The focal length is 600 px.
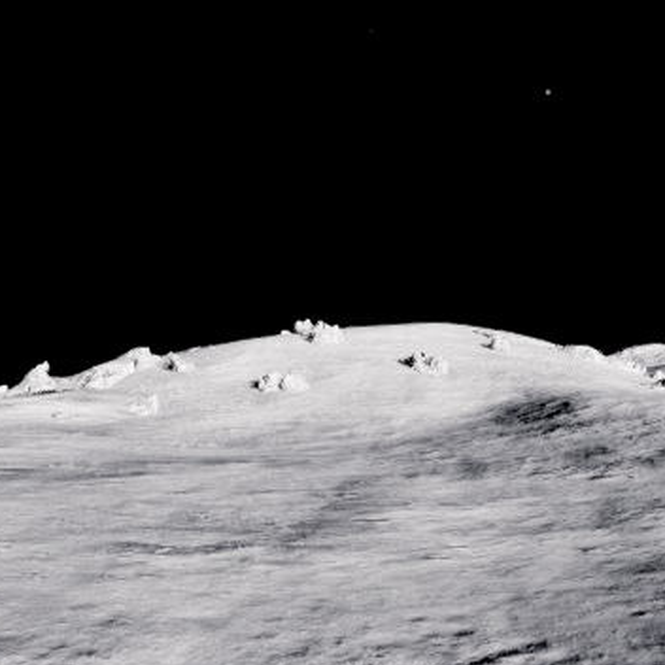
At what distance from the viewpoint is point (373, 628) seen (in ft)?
38.5

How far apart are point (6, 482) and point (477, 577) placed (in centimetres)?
2172

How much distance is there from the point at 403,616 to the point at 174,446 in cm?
4133

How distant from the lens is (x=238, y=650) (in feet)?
34.2

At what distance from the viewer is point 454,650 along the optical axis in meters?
10.8

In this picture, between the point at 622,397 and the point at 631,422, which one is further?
the point at 622,397

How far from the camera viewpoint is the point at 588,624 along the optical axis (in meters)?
12.1

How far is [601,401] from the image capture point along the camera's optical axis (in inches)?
2556

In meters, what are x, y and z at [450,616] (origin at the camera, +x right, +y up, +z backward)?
(2.50, -6.14, -12.51)

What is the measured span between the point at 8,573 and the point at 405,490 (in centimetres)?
1879

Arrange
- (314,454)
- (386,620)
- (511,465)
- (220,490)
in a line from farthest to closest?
(314,454), (511,465), (220,490), (386,620)

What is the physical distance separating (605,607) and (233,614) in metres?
7.96

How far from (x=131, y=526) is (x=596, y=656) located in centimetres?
1436

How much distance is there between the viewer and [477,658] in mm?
10498

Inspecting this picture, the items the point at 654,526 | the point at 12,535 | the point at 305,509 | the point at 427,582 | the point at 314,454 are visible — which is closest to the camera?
the point at 427,582

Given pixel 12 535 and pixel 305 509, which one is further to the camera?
pixel 305 509

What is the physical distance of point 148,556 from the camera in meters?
15.9

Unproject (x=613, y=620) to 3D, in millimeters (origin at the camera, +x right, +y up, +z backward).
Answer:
(5594, -5916, -12274)

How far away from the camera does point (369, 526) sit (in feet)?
68.8

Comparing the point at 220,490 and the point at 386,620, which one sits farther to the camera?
the point at 220,490

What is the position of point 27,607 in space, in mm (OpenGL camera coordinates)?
(-6601, -5978, -11521)

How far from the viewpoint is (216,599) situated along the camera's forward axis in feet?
42.7

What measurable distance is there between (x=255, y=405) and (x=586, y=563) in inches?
2471
